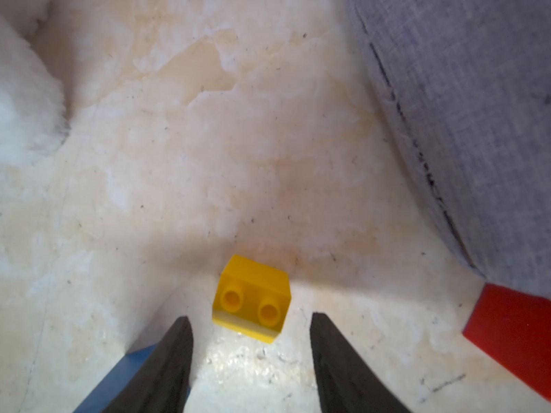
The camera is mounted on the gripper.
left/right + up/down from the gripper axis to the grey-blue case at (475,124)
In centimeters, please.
Move 8.1 cm right and 7.4 cm up.
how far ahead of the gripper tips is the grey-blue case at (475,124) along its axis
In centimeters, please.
I'd say 2.5 cm.
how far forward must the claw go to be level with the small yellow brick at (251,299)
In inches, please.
0.4 in.
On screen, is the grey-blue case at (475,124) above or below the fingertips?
In the image, the grey-blue case at (475,124) is above the fingertips.
